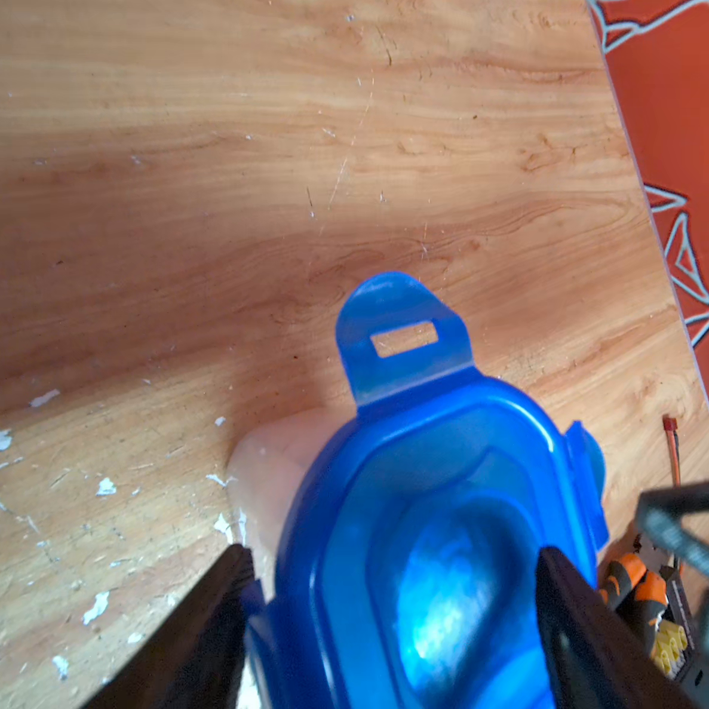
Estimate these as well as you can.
Estimate how far from the lens the blue lid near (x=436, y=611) is. Roughly is fine.
approximately 84 mm
Which side of the fingers is the blue lid on, and how far over? Roughly is fine.
7 mm right
